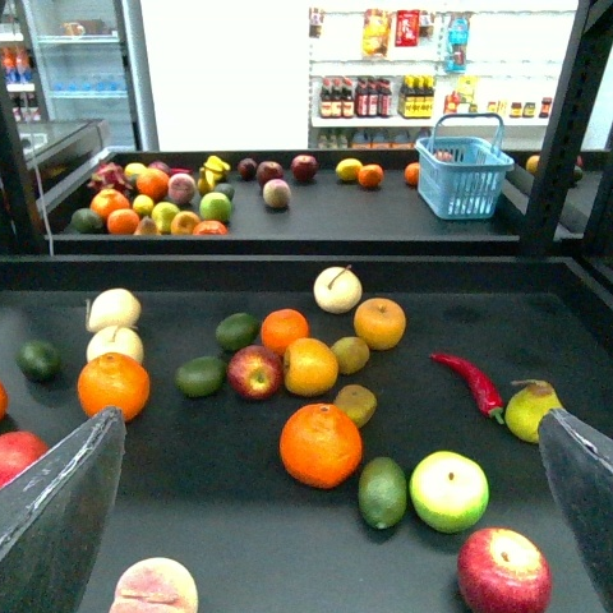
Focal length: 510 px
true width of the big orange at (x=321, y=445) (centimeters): 9.5
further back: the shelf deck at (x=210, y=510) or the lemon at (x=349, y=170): lemon
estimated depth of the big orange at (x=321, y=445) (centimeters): 58.5
